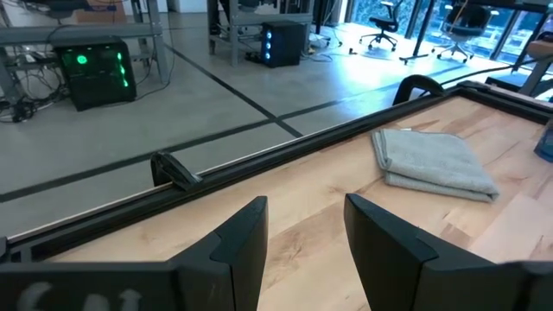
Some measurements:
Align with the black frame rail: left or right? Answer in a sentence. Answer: For the black frame rail, it's left.
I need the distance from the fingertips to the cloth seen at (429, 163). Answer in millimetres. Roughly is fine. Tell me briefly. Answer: Around 354 mm, I'd say.
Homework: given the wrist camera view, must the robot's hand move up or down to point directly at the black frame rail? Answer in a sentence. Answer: It's down.
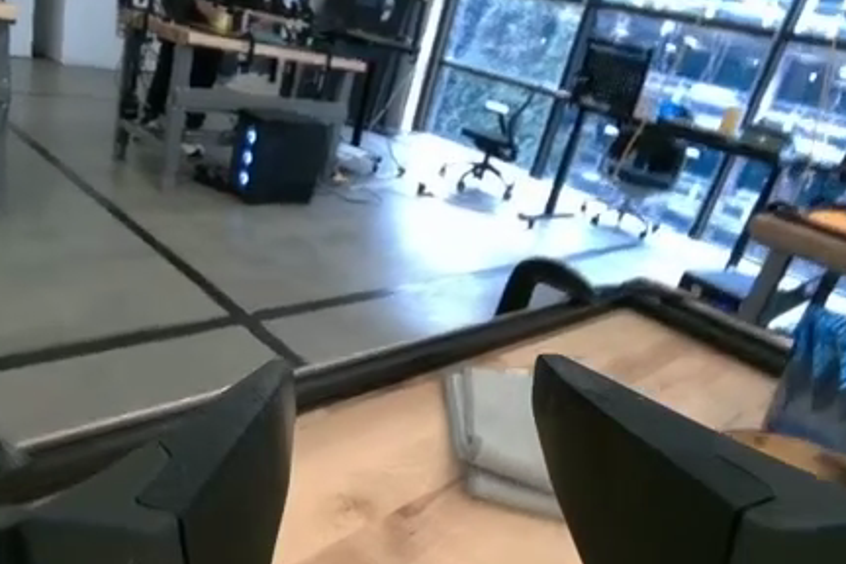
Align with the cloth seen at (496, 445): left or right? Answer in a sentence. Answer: For the cloth seen at (496, 445), it's right.
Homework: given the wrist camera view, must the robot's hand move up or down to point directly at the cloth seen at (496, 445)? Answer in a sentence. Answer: It's down.
